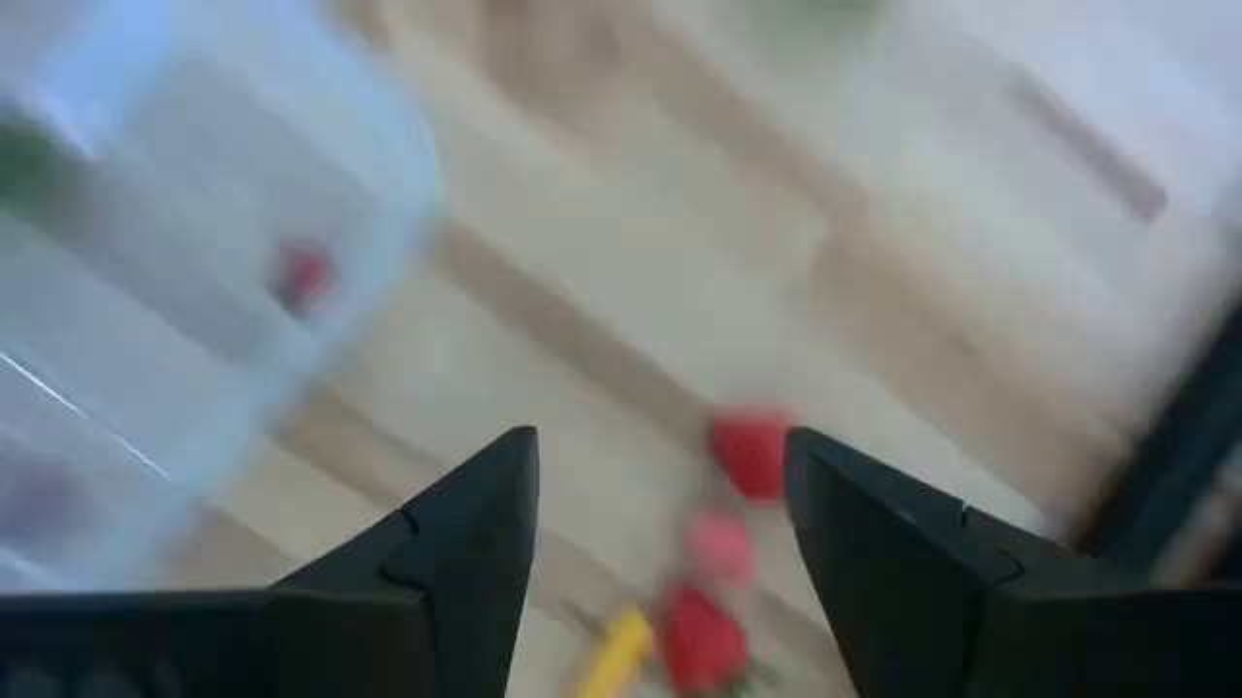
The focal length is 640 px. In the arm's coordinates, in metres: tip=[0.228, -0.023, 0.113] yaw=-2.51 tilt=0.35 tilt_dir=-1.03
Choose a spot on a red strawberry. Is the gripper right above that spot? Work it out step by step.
Red strawberry: at (705, 648)
Spot straight below the gripper: (637, 393)
Offset right in the image: about 0.022 m
Offset up in the image: about -0.085 m
Image right, in the arm's axes = (cos(yaw), sin(yaw)) = (cos(-2.51), sin(-2.51)) = (-0.807, -0.590)
Image up, in the arm's axes = (-sin(yaw), cos(yaw)) = (0.590, -0.807)
Move = offset right * image right + offset up * image up = 0.022 * (-0.807, -0.590) + (-0.085) * (0.590, -0.807) = (-0.068, 0.056) m
Goal = tip + move = (0.228, -0.023) + (-0.068, 0.056) = (0.160, 0.033) m
Length of the move = sqrt((-0.068)^2 + 0.056^2) = 0.088 m
Lined up (within 0.02 m)? 0.088 >= 0.02, so no
